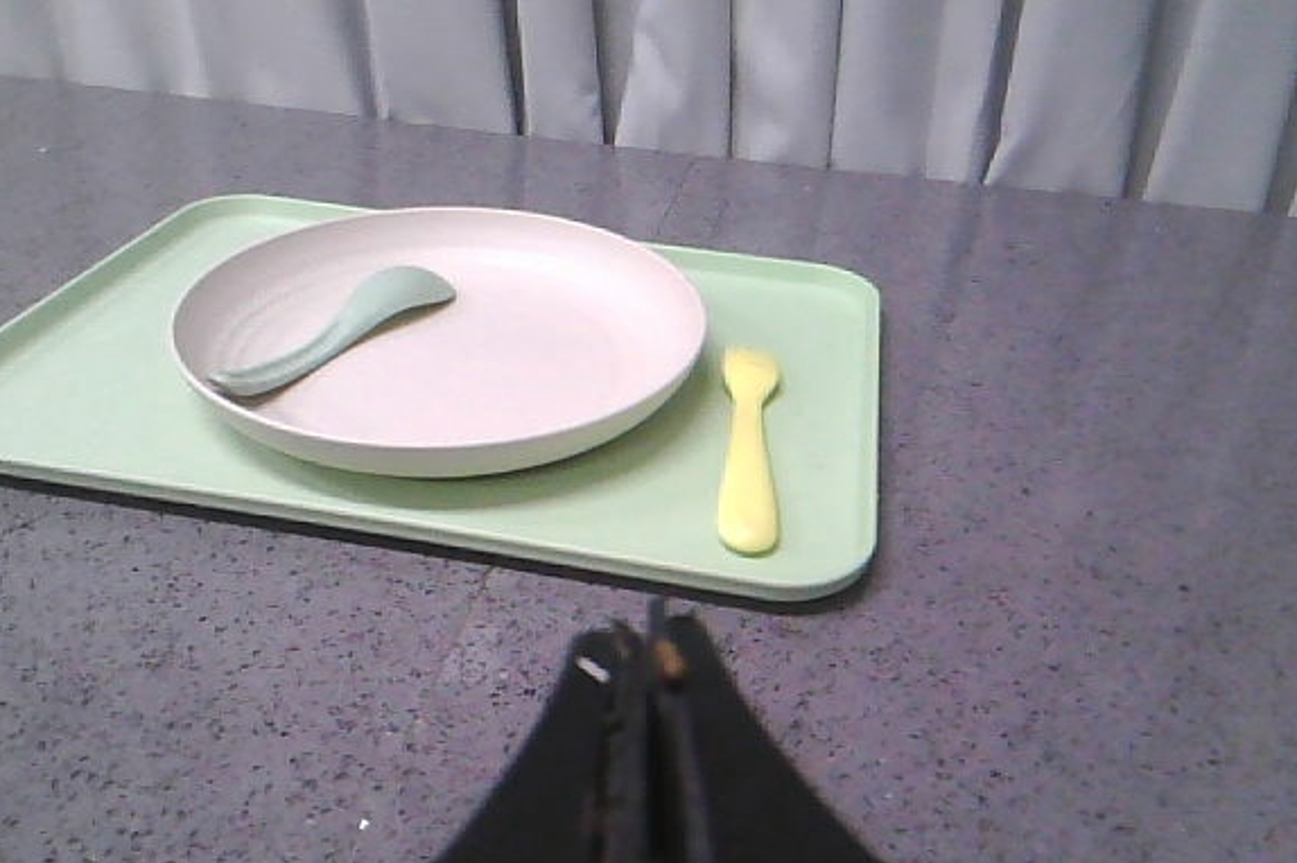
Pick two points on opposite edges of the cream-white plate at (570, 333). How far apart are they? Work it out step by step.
True span ≈ 21.6 cm
Opposite edges: (172, 342), (701, 342)
Span in the image = 701 - 172 = 529 px
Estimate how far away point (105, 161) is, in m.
0.71
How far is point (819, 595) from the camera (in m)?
0.37
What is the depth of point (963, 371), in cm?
52.0
